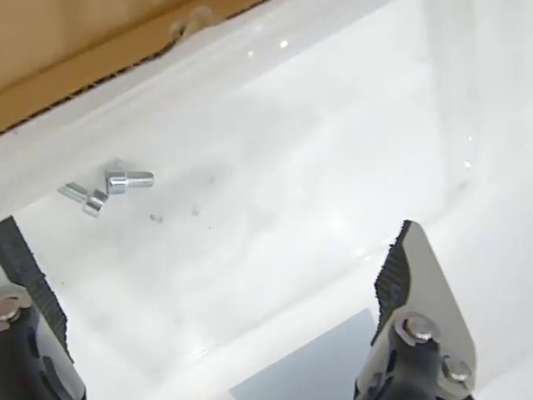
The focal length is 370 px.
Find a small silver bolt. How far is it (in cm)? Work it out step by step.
Position in the image: (118, 182)
Endpoints: (105, 182), (154, 182)
Apparent span = 154 - 105 = 49 px
Actual span ≈ 2.3 cm
Distance = focal length * actual span / apparent span = 370 * 2.3 / 49 = 17.4 cm
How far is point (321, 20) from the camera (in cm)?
17.3
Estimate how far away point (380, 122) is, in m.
0.208
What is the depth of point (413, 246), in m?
0.106
